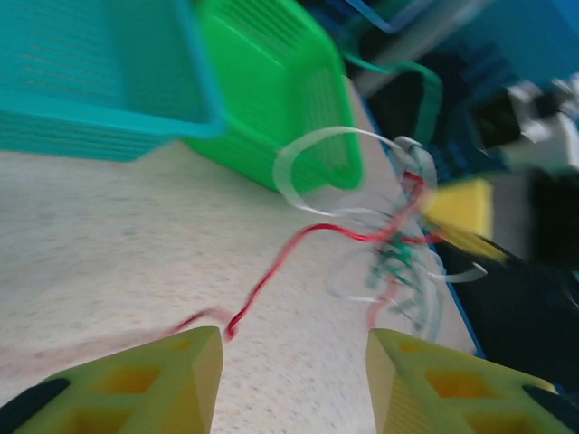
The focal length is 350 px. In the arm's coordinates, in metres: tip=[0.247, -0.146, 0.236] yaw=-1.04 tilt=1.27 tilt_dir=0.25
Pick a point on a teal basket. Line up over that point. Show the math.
Teal basket: at (105, 79)
Spot straight below the gripper: (62, 433)
Gap right in the picture ≈ -0.087 m, ignoring height (the point only appears right of the landing spot because of the viewpoint)
Gap up in the picture ≈ 0.311 m
Picture right, in the arm's axes = (cos(yaw), sin(yaw)) = (cos(-1.04), sin(-1.04)) = (0.506, -0.862)
Picture up, in the arm's axes = (-sin(yaw), cos(yaw)) = (0.862, 0.506)
Move = gap right * picture right + gap up * picture up = -0.087 * (0.506, -0.862) + 0.311 * (0.862, 0.506) = (0.224, 0.232) m
New position = tip + move = (0.247, -0.146) + (0.224, 0.232) = (0.471, 0.086) m
Length of the move = sqrt(0.224^2 + 0.232^2) = 0.322 m
Lined up to begin with (within 0.02 m)? 0.322 >= 0.02, so no
